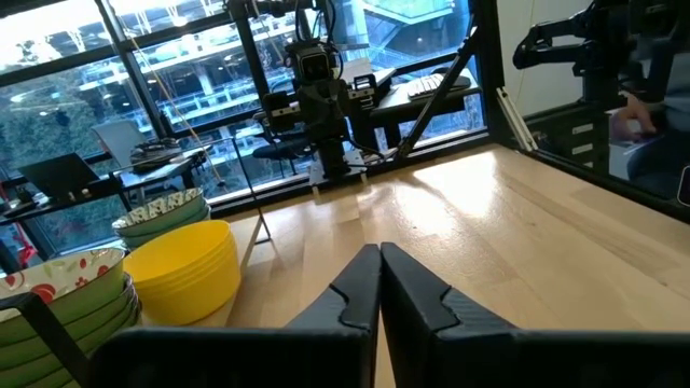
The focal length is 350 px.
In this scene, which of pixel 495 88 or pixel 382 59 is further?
pixel 382 59

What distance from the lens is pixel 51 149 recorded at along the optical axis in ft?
9.547

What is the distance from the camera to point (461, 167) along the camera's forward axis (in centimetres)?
67.5

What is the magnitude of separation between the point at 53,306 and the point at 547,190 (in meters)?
0.564

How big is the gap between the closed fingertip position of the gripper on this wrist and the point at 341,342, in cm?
7.7

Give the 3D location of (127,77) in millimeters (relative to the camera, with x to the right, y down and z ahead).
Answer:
(-1846, -1008, 2891)

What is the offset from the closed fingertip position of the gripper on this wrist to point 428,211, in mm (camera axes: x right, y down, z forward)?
(115, 3, 432)

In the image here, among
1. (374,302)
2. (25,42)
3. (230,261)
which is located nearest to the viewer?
(374,302)

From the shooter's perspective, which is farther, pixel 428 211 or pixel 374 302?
pixel 428 211

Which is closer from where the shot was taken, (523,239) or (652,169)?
(523,239)

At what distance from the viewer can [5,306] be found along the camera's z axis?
0.164 m

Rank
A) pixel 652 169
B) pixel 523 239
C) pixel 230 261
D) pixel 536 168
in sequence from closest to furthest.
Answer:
pixel 230 261, pixel 523 239, pixel 652 169, pixel 536 168

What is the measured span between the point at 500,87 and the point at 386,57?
8.588 ft

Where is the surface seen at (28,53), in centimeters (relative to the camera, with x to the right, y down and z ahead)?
(-250.7, -113.0, 271.0)

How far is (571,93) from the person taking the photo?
84.8 cm

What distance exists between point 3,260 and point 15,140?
1.029 meters

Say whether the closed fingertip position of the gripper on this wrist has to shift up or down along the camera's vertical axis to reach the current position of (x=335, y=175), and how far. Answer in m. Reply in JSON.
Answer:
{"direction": "up", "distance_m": 0.067}

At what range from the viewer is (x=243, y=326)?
39.9 centimetres

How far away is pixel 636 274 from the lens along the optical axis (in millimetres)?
318

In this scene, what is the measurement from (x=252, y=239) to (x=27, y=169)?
2285 millimetres

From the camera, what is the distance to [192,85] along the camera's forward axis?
299.8cm

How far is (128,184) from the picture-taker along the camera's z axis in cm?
193.2

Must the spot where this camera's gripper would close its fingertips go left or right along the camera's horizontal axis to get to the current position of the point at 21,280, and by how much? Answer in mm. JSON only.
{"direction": "left", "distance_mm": 279}

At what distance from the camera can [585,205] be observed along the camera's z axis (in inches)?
17.49

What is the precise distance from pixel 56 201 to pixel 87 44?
154.7cm

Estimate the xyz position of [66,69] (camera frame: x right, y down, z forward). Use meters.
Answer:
(-2.284, -1.036, 2.792)

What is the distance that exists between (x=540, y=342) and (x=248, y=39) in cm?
143.9
